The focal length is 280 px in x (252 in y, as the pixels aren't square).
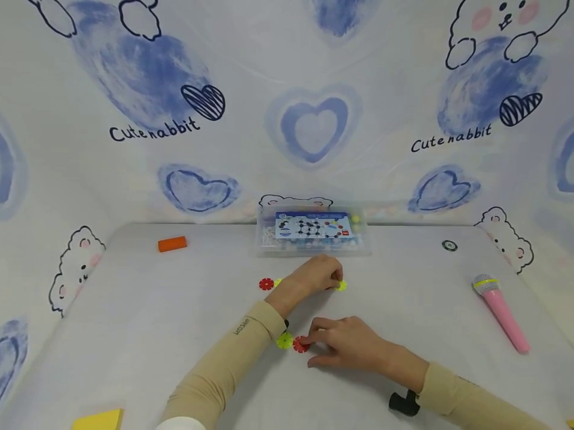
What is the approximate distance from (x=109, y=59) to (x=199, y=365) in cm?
49.6

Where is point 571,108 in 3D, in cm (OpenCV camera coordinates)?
(55.3, -22.9, 49.0)

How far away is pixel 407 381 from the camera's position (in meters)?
0.39

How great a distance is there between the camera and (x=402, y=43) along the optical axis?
0.44m

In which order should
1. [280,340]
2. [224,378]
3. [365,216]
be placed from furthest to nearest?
[365,216], [280,340], [224,378]

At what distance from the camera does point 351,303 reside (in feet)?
1.92

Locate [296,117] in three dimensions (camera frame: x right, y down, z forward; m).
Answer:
(0.018, -0.192, 0.489)

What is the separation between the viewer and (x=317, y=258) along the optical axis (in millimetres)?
558

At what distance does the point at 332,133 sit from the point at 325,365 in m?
0.47

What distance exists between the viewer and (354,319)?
0.48 meters

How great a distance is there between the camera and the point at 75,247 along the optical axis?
0.60 metres

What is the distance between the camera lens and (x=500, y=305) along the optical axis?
21.48 inches

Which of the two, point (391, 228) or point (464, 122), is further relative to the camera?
point (391, 228)

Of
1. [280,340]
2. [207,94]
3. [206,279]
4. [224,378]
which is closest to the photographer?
[224,378]

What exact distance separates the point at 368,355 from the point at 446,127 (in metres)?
0.53

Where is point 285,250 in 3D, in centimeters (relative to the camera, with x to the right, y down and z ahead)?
(-0.3, 9.7, 68.3)

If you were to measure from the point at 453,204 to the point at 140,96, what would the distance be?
78.3cm

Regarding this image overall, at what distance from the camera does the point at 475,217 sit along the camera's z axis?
0.77 m

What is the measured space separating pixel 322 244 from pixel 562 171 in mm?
530

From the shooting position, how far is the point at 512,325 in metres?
0.52

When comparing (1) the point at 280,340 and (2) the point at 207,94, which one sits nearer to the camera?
(2) the point at 207,94

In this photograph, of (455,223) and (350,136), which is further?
(455,223)

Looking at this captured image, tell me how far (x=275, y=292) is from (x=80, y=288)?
426 mm
